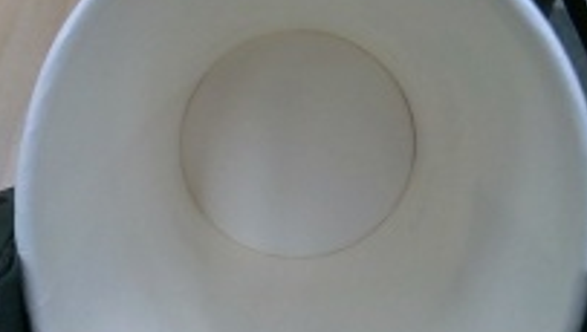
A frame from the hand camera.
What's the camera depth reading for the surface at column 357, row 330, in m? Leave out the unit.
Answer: 0.113
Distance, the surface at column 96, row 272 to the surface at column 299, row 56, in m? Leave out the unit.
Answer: 0.063
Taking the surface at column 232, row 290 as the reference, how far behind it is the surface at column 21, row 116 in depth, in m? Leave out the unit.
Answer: 0.120
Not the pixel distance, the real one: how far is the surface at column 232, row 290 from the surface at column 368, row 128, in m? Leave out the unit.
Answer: 0.045
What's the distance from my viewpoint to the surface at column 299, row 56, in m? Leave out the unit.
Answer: 0.131
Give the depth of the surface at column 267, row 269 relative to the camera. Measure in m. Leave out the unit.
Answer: 0.141
